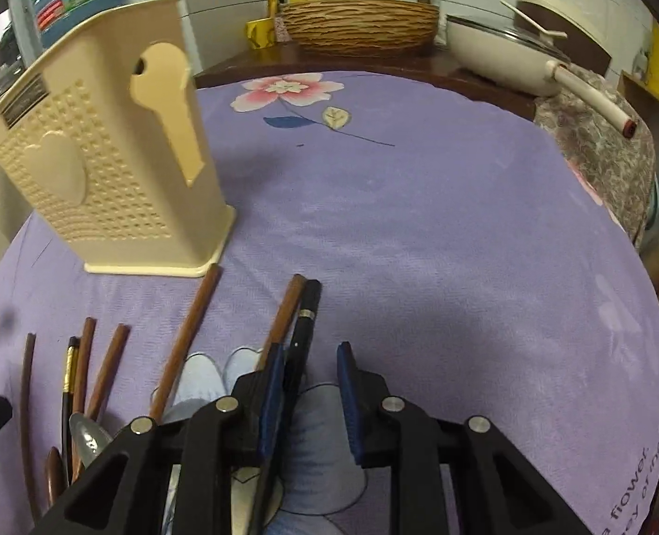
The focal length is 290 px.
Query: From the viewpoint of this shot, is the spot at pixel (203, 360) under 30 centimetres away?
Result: Yes.
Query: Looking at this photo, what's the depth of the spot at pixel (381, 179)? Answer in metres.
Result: Estimated at 0.21 metres.
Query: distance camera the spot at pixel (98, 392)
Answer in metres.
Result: It's roughly 0.11 metres from the lens.
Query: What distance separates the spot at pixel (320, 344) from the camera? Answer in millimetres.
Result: 136 millimetres or so.
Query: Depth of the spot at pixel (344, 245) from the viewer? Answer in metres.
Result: 0.17 metres or so.
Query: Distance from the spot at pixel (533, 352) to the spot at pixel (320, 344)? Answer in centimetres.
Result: Just about 11 centimetres.
